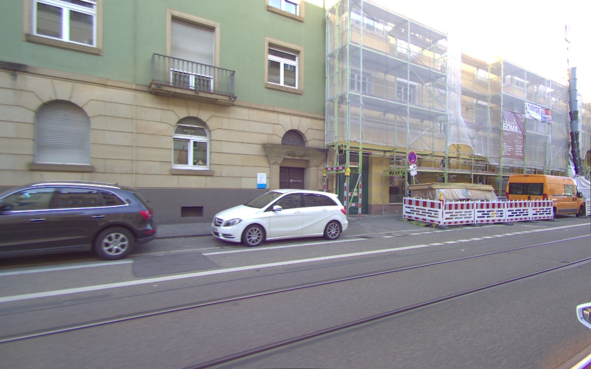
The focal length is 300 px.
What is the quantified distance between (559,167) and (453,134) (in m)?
14.3

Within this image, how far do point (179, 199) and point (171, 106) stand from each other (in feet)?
10.7

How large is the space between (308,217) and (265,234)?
146 cm

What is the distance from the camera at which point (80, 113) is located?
980 cm

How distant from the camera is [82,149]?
9851mm

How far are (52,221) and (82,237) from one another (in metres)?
0.62

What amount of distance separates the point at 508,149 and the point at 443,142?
709cm

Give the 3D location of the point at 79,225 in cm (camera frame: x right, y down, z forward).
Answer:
(-456, 78, 634)

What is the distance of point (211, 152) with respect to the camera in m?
11.7

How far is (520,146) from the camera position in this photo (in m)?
20.6

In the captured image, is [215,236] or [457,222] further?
[457,222]

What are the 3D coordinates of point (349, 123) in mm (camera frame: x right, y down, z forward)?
(2613, -3071, 15250)

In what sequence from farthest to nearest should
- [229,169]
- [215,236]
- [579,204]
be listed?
[579,204]
[229,169]
[215,236]

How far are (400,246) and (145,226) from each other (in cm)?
631

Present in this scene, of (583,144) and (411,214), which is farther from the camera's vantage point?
(583,144)

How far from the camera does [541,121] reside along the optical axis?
2229cm

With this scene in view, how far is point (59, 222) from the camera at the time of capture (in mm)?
6114

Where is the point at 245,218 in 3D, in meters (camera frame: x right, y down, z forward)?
(-1.42, 0.84, 8.28)

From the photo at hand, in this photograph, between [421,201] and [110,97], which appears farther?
[421,201]

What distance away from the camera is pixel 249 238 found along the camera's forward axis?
865 centimetres

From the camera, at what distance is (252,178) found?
41.5ft

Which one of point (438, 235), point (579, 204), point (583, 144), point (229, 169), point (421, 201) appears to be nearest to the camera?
point (438, 235)

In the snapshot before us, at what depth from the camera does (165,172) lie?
35.8 ft
